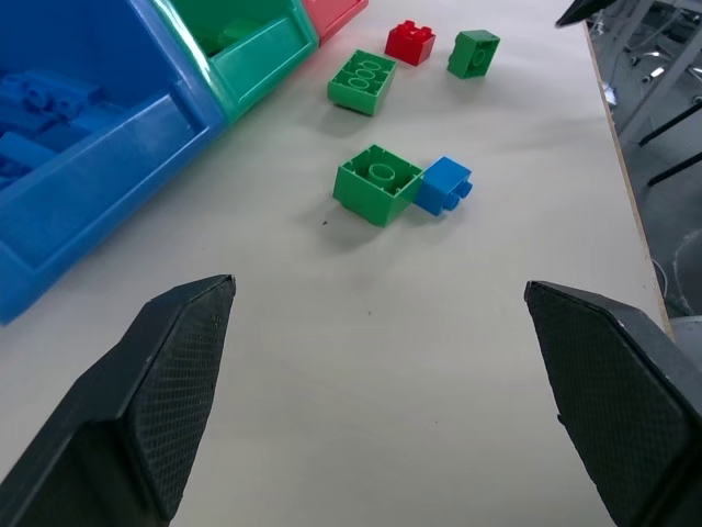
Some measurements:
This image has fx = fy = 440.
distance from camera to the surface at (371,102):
0.269 m
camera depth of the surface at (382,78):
0.297 m
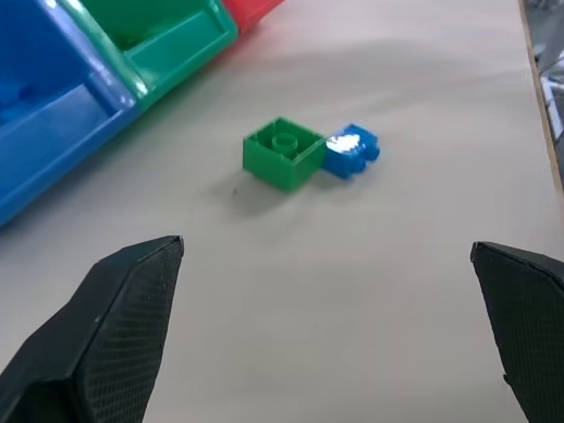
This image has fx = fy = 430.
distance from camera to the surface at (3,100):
0.219 m
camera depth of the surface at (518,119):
0.300 m
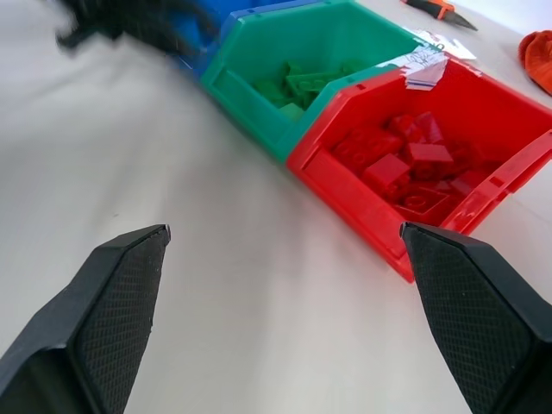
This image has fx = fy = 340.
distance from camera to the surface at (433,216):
0.231 m
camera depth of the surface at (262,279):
0.229 m
